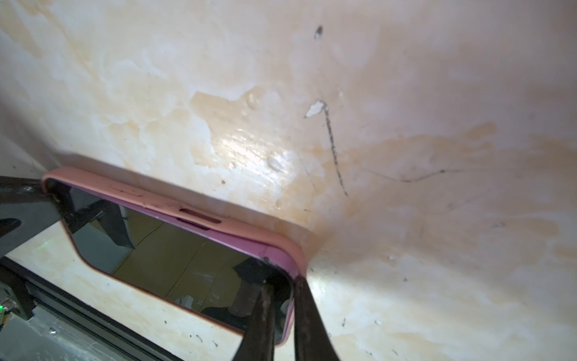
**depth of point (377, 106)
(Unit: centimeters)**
6.5 cm

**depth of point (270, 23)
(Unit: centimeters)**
6.2 cm

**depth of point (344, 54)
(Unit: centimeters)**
6.1 cm

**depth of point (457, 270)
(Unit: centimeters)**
8.3 cm

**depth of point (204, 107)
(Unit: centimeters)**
7.9 cm

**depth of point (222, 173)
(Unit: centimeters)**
9.1 cm

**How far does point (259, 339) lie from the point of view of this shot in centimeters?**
6.4 cm

